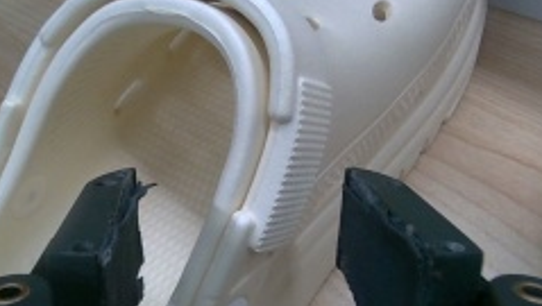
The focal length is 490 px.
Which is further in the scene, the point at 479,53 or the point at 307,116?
the point at 479,53

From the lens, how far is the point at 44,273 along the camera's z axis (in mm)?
67

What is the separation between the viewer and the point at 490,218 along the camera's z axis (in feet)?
0.570

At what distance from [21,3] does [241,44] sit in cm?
25.3

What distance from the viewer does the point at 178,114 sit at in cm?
21.8

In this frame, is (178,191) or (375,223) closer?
(375,223)

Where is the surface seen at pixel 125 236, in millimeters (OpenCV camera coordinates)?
(-24, 14, 79)

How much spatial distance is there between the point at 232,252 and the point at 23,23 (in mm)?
256

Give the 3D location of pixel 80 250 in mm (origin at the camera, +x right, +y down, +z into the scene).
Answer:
(-28, 14, 69)

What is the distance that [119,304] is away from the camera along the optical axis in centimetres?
7.4

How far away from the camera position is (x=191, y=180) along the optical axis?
0.202 m

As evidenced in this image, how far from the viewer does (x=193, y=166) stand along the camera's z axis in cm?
20.5

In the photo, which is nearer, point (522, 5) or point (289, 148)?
point (289, 148)

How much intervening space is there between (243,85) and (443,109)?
0.368 feet

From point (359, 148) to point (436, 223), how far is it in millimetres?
67

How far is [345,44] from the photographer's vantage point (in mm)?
127

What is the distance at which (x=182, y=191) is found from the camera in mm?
199
